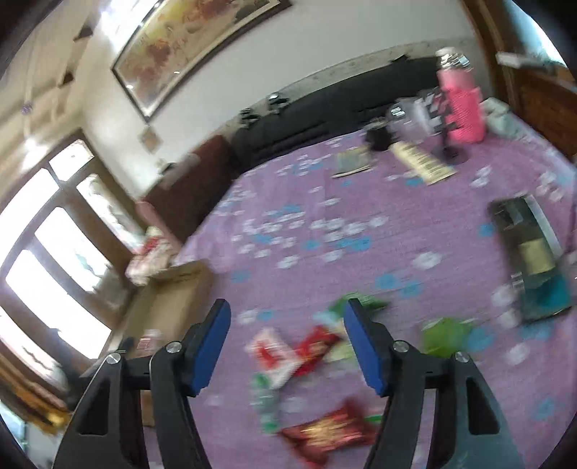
the point at (292, 435) depth estimate (mm): 123
viewer distance to the point at (201, 83) (mm): 1457
the point at (391, 205) camera range (mm): 292
shallower of the point at (120, 283) and the point at (285, 146): point at (285, 146)
straight-line distance the point at (201, 83) to the point at (148, 301) (mm): 1899
the point at (148, 301) depth value (mm): 424
distance between the point at (391, 205) and the point at (120, 283) (mm): 3315
estimated depth of the point at (333, 254) (mm): 285
